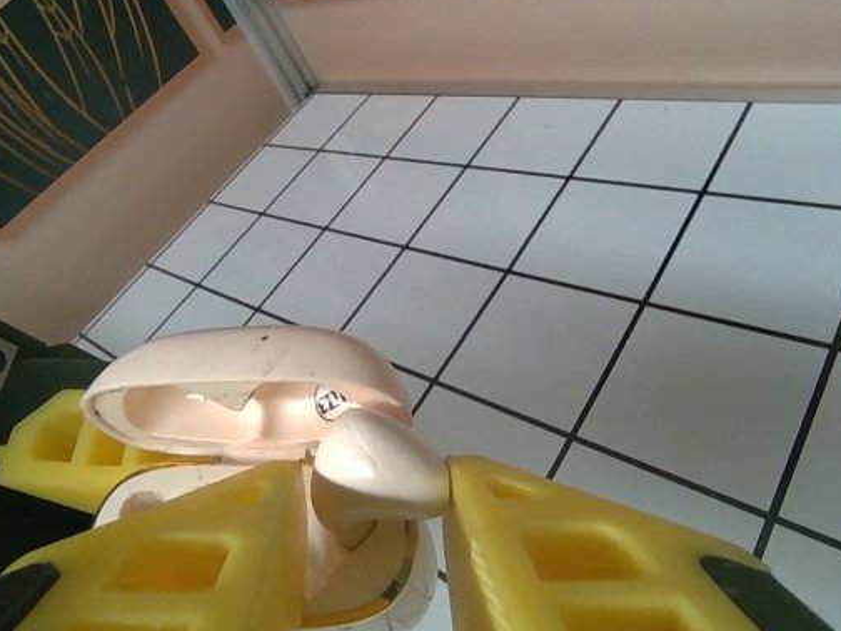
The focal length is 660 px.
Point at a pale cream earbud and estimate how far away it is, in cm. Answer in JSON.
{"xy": [377, 473], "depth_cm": 8.2}
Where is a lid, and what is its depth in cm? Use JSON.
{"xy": [247, 394], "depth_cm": 9.9}
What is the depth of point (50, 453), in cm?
12.5
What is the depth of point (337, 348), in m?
0.095
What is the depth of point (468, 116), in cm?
64.2
